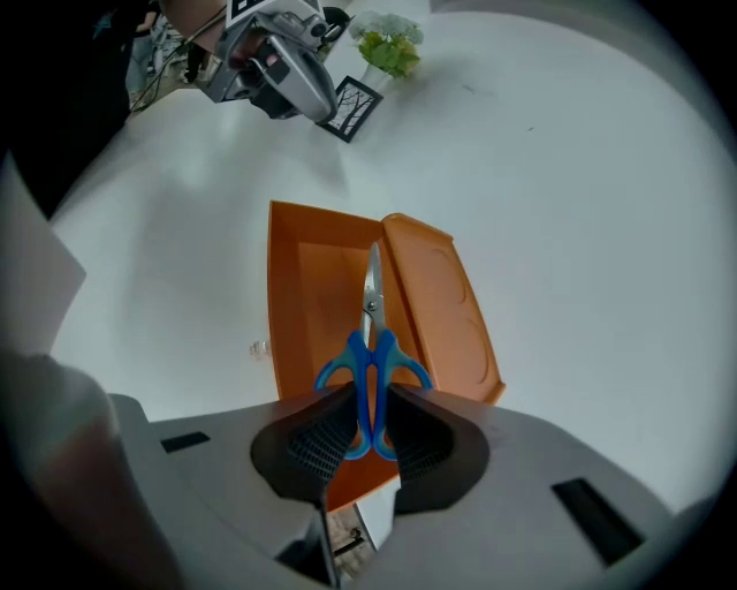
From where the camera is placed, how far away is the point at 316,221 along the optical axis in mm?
196

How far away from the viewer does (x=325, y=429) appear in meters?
0.064

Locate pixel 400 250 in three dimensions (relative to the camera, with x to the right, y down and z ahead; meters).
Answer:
(0.038, -0.057, 0.216)

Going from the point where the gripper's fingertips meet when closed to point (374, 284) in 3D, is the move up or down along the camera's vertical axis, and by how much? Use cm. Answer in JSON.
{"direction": "up", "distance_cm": 6.2}

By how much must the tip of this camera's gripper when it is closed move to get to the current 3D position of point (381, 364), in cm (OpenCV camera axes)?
(1.5, -0.6, 0.7)

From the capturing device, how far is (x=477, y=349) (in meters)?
0.245

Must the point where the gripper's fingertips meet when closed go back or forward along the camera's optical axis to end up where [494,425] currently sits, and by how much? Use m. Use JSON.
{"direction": "back", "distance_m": 0.059}

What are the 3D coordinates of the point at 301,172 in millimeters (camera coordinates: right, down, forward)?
(-140, -250, 297)

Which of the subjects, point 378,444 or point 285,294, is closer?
point 378,444

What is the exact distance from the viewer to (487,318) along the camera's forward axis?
0.277 meters

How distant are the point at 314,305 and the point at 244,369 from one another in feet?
0.340

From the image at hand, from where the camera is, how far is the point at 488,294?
277 millimetres

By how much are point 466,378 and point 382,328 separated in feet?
0.567

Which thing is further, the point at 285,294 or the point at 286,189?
the point at 286,189

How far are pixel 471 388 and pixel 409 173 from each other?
0.480 metres

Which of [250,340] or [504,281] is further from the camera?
[504,281]

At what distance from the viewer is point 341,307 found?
0.222 m

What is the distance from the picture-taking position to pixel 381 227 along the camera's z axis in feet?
0.750

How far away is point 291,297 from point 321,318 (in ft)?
0.140

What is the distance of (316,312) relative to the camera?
0.661 ft

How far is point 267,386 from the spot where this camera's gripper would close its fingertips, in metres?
0.116

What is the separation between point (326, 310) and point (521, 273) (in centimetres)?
30.6

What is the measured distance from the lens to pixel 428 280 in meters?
0.234

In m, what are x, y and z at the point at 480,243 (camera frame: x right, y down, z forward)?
(0.206, -0.096, 0.287)

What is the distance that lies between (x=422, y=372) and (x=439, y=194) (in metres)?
0.384

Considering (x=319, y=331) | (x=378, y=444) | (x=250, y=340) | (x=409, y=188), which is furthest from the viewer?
(x=409, y=188)

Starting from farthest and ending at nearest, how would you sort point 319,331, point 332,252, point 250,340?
1. point 332,252
2. point 319,331
3. point 250,340
